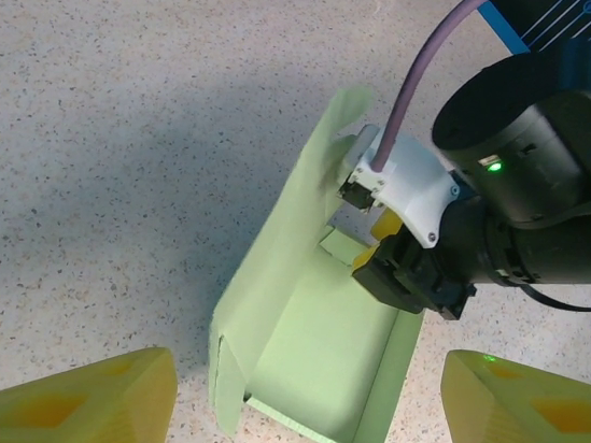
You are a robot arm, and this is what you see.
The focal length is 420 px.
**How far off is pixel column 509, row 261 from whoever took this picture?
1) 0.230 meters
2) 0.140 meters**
1

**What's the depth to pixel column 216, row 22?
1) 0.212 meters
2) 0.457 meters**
2

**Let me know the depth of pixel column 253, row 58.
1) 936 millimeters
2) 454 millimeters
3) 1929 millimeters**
2

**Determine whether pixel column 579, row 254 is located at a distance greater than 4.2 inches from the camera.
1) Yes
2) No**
1

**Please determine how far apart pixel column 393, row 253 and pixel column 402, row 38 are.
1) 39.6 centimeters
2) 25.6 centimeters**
1

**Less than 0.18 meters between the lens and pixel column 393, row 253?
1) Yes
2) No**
2

